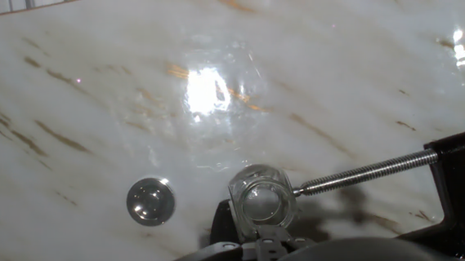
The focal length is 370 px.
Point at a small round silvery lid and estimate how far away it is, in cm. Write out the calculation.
Position in the image: (149, 196)
Opposite edges: (127, 201), (174, 201)
Span in the image = 174 - 127 = 47 px
Physical span: about 5.4 cm
Distance = focal length * physical span / span in the image = 370 * 5.4 / 47 = 42.5 cm
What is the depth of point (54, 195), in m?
0.42
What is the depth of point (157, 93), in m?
0.42
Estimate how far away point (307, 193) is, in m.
0.40
